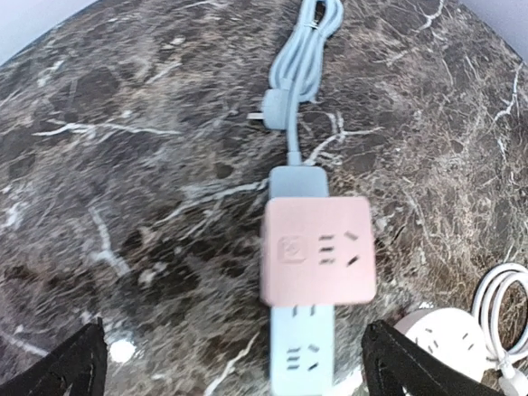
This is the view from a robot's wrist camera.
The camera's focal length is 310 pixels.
<question>To extend this photo's scene beyond the gripper, continuing away from the plug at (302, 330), should I add canvas on the right or left edge?
A: left B: right</question>
<answer>A</answer>
<question>If the robot collected items in top-down order as shown in the photo, which of the plug or the pink socket block at (317, 240) would be collected later?
A: the plug B: the pink socket block</question>
<answer>A</answer>
<question>Would shifting the gripper slightly leftward, as seen by the camera, bring it nearer to the plug?
A: yes B: no</question>
<answer>B</answer>
